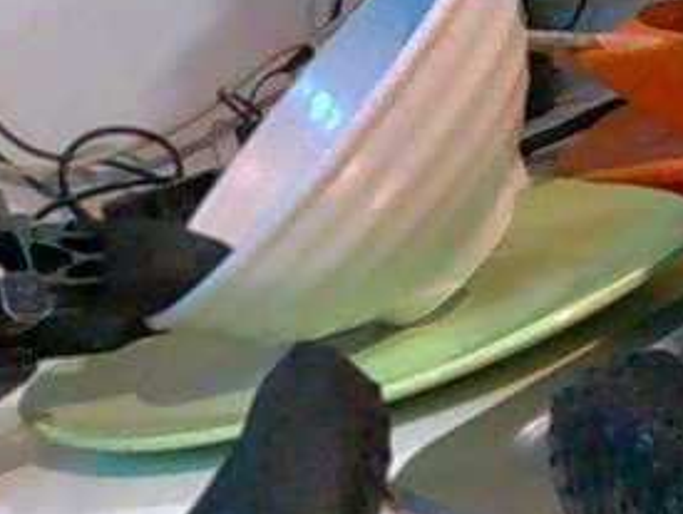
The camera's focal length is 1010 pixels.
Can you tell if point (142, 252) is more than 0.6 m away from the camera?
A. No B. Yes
A
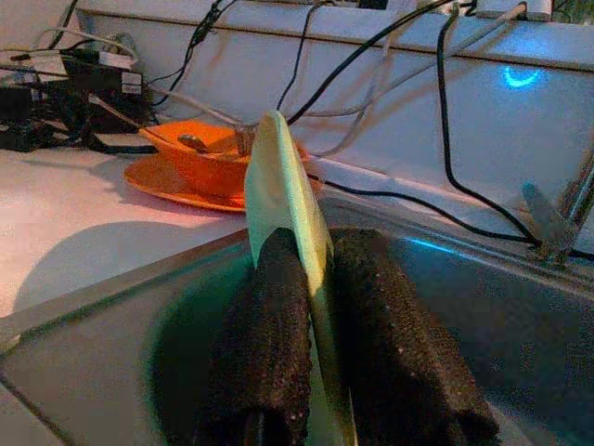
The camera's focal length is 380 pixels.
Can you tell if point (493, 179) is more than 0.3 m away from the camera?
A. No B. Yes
B
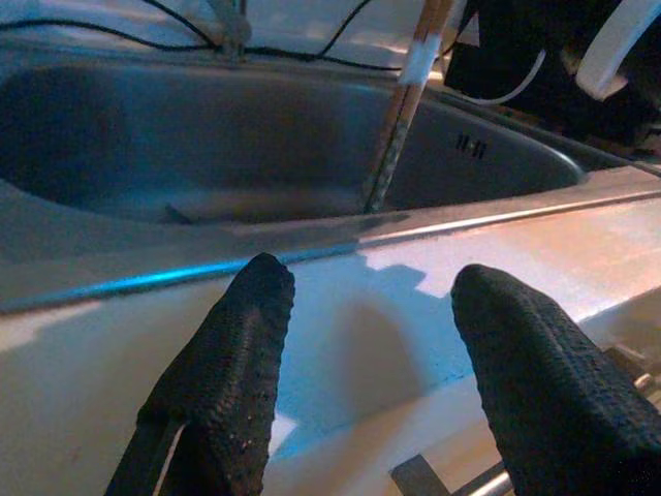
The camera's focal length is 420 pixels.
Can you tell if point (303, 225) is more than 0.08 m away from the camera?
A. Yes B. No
A
